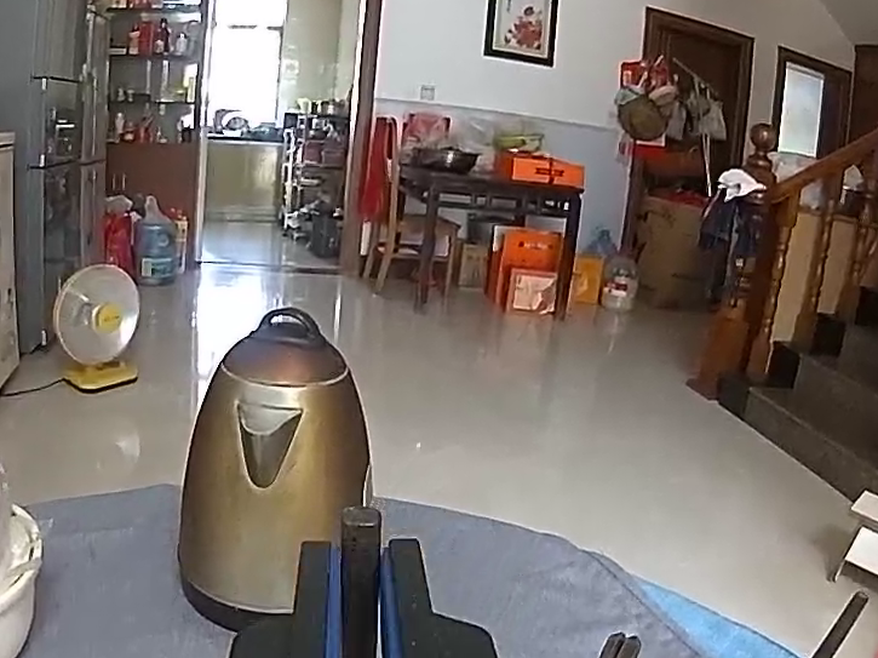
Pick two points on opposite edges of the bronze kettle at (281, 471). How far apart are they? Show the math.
Physical size ~ 13.5 cm
Edges: (187, 454), (369, 487)
Size in the image = sqrt((369 - 187)**2 + (487 - 454)**2) = 185 px
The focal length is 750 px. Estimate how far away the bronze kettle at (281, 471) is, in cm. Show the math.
Distance from the camera = focal length * physical size / size in the image = 750 * 13.5 / 185 = 54.7 cm
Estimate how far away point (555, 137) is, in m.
4.543
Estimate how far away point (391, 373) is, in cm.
299.4
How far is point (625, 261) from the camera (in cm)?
448.5
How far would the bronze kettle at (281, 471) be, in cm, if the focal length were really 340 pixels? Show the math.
Distance from the camera = focal length * physical size / size in the image = 340 * 13.5 / 185 = 24.8 cm
